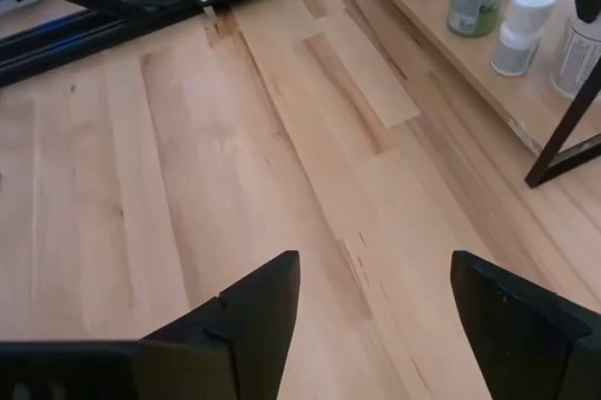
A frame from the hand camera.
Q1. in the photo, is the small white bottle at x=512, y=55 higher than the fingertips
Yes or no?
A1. Yes

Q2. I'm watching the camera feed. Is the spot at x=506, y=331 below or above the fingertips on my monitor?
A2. Below

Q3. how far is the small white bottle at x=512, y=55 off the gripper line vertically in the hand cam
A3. Up 6.6 centimetres

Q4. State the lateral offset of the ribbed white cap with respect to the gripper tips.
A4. Right 13.5 centimetres

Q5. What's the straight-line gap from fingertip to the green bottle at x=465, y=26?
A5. 32.3 centimetres

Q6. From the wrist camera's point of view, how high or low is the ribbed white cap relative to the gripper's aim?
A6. Up 8.6 centimetres

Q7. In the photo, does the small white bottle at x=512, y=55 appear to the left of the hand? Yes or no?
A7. No

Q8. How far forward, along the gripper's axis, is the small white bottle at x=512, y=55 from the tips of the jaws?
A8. 23.8 centimetres

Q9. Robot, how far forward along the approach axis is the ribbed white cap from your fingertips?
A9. 22.1 centimetres

